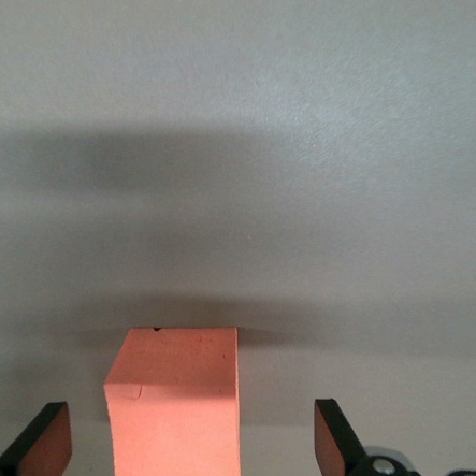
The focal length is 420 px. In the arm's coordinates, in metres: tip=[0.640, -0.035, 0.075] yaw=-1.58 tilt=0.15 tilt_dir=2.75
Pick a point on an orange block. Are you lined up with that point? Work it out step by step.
Orange block: at (171, 392)
Where the gripper would land: (201, 366)
Offset right in the picture ≈ -0.013 m
Offset up in the picture ≈ -0.005 m
Picture right, in the arm's axes = (cos(yaw), sin(yaw)) = (cos(-1.58), sin(-1.58)) = (-0.009, -1.000)
Picture up, in the arm's axes = (-sin(yaw), cos(yaw)) = (1.000, -0.009)
Move = offset right × picture right + offset up × picture up = -0.013 × (-0.009, -1.000) + (-0.005) × (1.000, -0.009) = (-0.005, 0.013) m
Target = tip + move = (0.640, -0.035) + (-0.005, 0.013) = (0.635, -0.022) m
Length of the move = √((-0.005)² + 0.013²) = 0.014 m
Lined up (within 0.02 m)? 0.014 < 0.02, so yes
